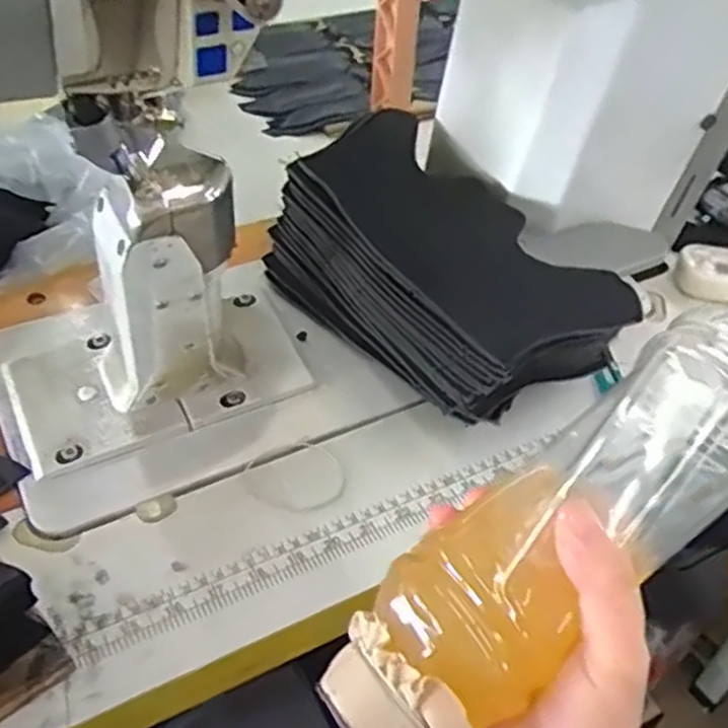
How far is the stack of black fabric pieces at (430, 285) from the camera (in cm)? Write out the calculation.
Endpoints: (300, 157), (582, 376)
True size: about 25.6 cm
Size in the image = sqrt((582 - 300)^2 + (376 - 157)^2) = 357 px
Focal length: about 780 px
Depth = focal length * true size / size in the image = 780 * 25.6 / 357 = 55.9 cm
